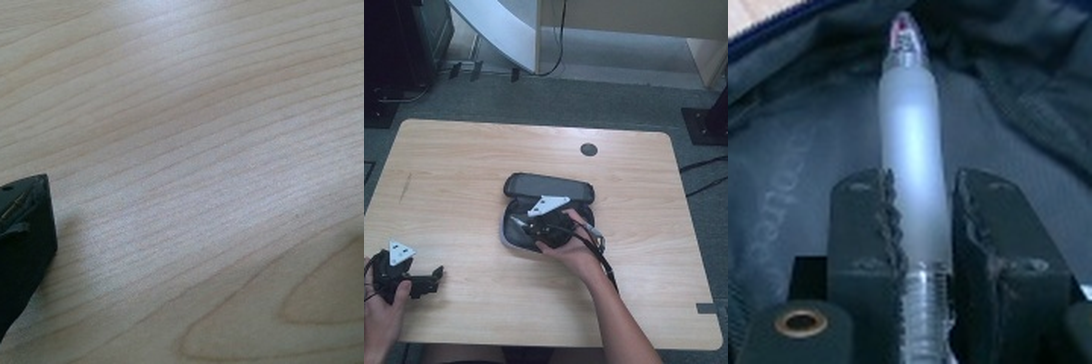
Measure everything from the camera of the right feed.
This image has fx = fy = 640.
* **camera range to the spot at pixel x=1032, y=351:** 7.8 centimeters.
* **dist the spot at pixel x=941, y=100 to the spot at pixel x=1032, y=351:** 9.4 centimeters.
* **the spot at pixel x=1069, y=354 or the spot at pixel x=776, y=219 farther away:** The spot at pixel x=776, y=219.
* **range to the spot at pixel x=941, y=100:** 16.3 centimeters.
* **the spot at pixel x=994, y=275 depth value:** 7.8 centimeters.
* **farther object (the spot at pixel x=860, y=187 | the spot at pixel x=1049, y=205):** The spot at pixel x=1049, y=205.
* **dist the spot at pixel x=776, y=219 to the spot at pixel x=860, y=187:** 4.5 centimeters.
